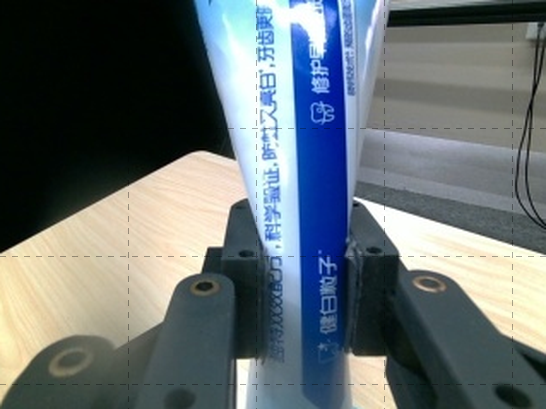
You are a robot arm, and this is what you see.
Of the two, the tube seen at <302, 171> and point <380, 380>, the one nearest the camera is the tube seen at <302, 171>.
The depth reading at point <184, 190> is 51.1 cm.
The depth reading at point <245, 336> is 8.1 cm.
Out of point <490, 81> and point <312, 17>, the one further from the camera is point <490, 81>.
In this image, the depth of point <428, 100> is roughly 134.0 cm.
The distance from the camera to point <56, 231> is 47.8 cm.
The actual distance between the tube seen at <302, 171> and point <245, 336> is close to 3.8 cm.
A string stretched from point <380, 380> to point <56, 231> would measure 43.1 cm.
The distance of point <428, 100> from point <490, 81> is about 20.4 cm.
